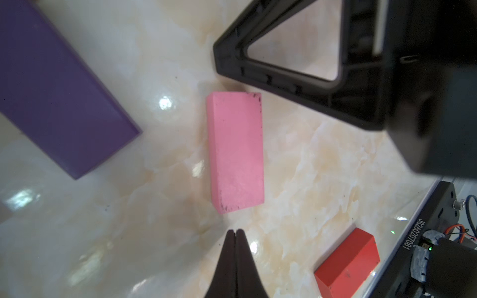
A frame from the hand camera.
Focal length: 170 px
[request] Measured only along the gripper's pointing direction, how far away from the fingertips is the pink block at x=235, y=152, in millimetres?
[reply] Approx. 17 mm.
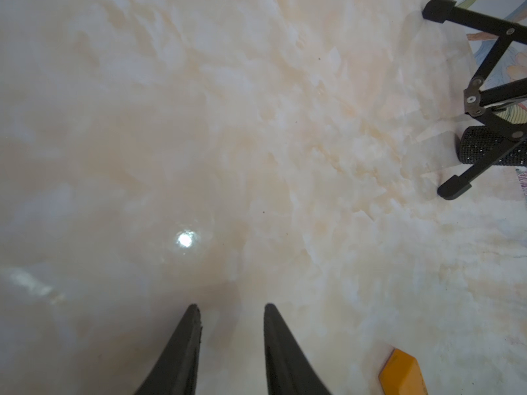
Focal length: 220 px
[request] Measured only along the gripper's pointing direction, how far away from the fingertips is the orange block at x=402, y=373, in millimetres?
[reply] Approx. 22 mm.
